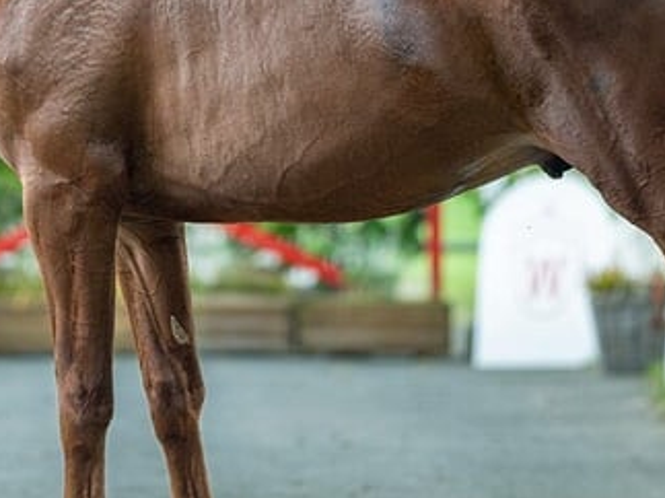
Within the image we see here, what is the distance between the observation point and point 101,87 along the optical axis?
41.2 ft

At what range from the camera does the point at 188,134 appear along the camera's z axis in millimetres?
12500

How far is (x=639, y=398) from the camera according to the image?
24541 mm

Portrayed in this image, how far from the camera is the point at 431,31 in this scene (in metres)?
12.0

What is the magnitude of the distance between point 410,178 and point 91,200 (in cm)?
81

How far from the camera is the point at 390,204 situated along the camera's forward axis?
1263cm

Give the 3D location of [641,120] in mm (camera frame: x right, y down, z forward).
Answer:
(719, -300, 11710)

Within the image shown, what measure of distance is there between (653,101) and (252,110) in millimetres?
1162

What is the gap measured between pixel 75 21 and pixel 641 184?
1.75m

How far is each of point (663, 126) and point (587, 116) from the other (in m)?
0.22

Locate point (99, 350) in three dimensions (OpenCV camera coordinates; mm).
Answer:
(-594, 260, 12808)

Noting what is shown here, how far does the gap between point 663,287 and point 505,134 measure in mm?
13120

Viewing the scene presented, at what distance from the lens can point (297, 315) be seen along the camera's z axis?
94.1ft

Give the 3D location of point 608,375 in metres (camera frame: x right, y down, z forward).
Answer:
(1.46, 0.67, 26.65)

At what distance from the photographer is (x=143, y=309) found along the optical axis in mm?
13270

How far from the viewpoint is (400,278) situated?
30378mm

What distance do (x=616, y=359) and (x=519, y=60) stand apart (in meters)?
14.7

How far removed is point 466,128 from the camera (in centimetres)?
1211
